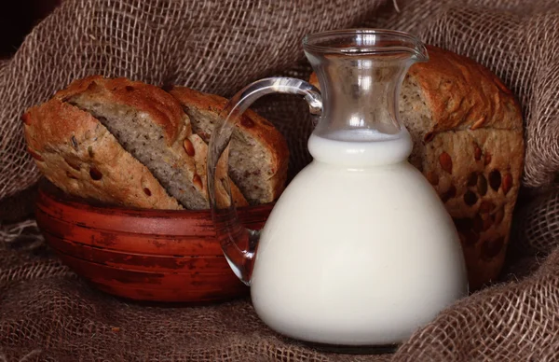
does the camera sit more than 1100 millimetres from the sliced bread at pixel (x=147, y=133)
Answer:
No.
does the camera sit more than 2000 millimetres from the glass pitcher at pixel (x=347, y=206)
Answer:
No.
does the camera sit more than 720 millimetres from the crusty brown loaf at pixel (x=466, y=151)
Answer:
Yes.
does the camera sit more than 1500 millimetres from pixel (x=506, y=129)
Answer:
No.
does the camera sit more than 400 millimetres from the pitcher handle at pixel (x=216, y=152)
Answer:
Yes.
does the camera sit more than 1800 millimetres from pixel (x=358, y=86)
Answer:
No.
